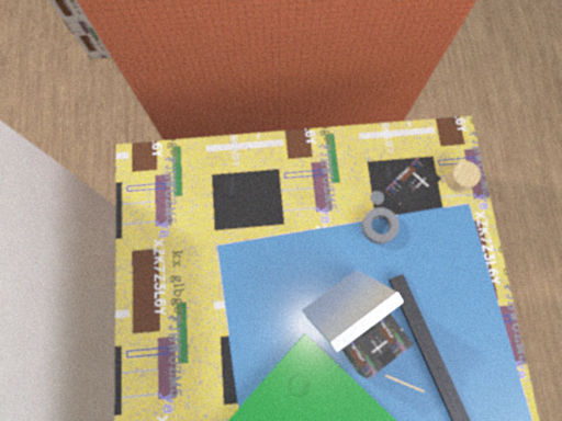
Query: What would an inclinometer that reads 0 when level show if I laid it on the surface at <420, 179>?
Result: 0 degrees
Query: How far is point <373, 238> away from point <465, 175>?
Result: 182mm
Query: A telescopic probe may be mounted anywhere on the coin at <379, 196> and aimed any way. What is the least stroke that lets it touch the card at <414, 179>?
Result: 7mm
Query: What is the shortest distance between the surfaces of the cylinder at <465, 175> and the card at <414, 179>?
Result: 7mm
